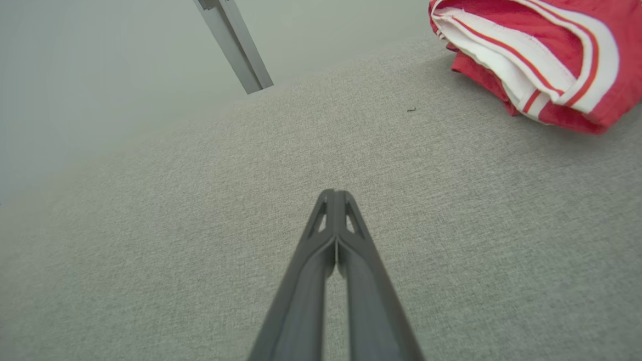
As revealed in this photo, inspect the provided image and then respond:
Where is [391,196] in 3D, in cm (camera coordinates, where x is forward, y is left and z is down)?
(18.6, -4.9, 1.1)

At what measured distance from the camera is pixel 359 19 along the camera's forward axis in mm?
622

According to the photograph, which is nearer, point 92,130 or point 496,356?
point 496,356

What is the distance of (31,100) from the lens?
68.4 cm

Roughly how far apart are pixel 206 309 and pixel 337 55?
645 millimetres

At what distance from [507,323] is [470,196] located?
7.3 centimetres

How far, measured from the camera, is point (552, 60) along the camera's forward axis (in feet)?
0.561

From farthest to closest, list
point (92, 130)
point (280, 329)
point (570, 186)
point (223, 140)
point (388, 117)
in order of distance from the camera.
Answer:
1. point (92, 130)
2. point (223, 140)
3. point (388, 117)
4. point (570, 186)
5. point (280, 329)

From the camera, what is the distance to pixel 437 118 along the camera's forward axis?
0.737ft

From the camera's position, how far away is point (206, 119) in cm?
38.8

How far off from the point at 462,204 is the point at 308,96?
0.744 feet

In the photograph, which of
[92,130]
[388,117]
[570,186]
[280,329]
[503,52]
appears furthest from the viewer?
[92,130]

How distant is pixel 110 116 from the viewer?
73.5 cm

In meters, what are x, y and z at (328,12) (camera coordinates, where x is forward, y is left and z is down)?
(0.609, -0.017, -0.386)

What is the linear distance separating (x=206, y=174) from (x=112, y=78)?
2.033 feet

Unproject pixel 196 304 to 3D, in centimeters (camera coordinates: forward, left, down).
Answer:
(18.1, 8.3, 8.2)

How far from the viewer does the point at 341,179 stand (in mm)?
211

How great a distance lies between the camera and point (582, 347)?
4.23 inches

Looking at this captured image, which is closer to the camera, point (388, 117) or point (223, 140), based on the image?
point (388, 117)

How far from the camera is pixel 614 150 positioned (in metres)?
0.158

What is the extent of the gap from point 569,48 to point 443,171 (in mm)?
118

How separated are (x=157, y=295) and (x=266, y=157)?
0.140 m
